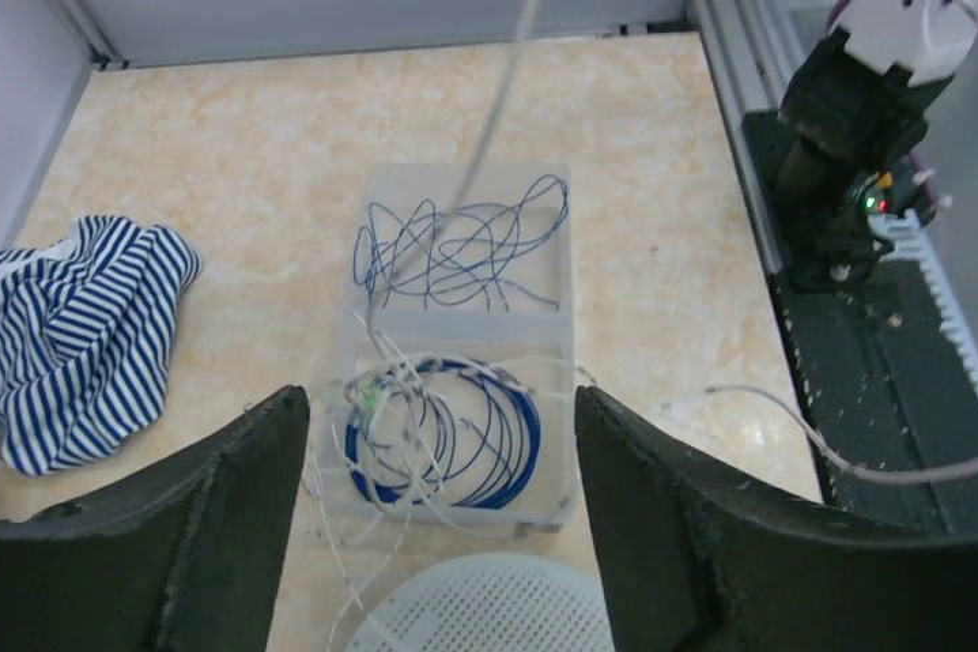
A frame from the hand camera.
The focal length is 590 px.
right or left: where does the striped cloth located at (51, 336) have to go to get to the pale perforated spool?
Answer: right
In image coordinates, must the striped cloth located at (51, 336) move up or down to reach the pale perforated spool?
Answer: down
